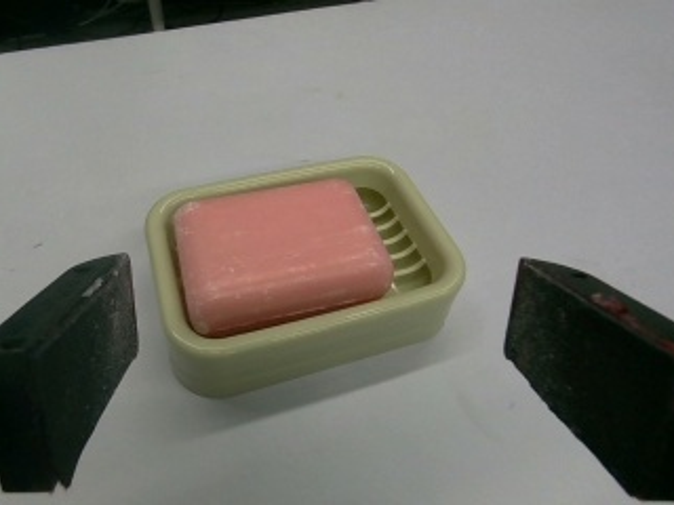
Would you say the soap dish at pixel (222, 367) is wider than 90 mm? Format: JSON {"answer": true}
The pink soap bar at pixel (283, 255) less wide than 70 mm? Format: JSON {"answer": true}
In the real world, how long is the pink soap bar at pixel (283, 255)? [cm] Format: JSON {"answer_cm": 7.4}
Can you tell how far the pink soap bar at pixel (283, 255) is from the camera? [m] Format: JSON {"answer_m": 0.165}
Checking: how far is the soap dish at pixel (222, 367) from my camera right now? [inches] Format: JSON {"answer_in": 6.3}
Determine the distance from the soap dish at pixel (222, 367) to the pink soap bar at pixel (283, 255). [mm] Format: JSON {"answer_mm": 45}
